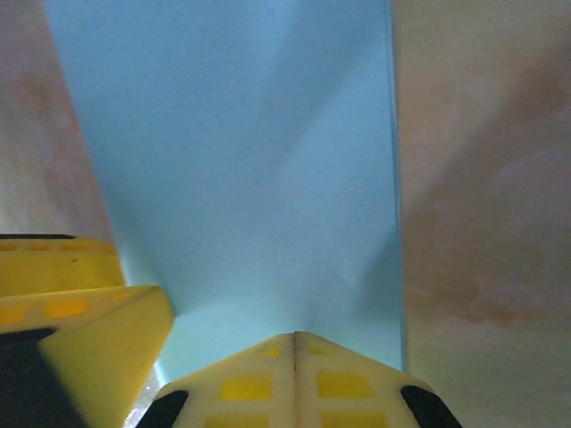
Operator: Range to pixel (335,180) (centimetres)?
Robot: The depth is 7.5 centimetres.
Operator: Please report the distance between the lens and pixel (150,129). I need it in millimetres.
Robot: Pixel (150,129) sits about 106 millimetres away.
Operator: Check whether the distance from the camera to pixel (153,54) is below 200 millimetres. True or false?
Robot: true
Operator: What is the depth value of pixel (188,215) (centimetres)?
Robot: Roughly 10.9 centimetres from the viewpoint.
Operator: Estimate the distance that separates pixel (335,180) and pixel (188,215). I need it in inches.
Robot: Somewhere around 2.1 inches.
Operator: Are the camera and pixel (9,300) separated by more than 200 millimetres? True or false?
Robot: false
